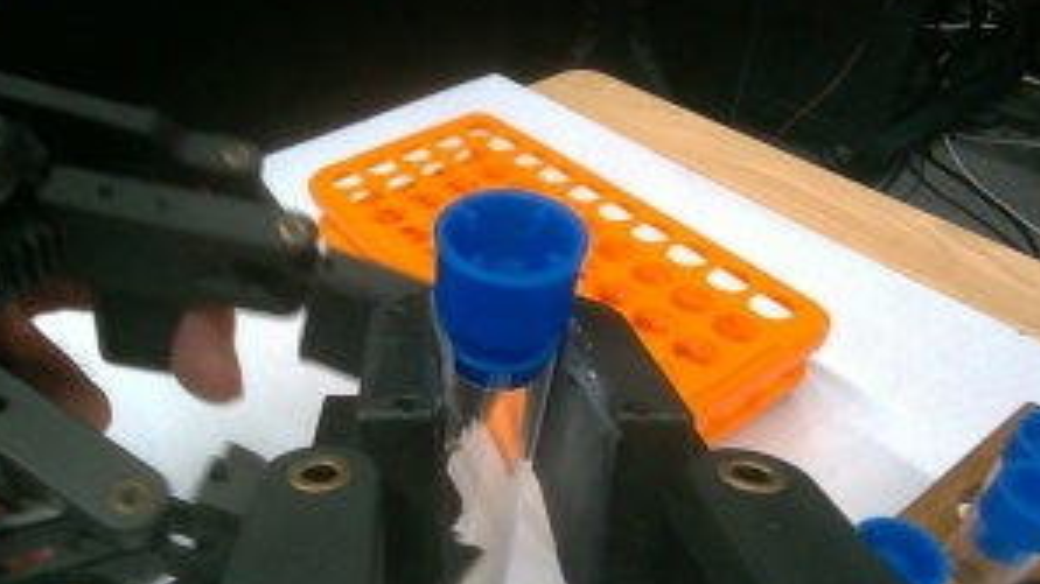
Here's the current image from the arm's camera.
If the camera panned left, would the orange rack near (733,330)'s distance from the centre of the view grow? yes
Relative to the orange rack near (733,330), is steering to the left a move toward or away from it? away from
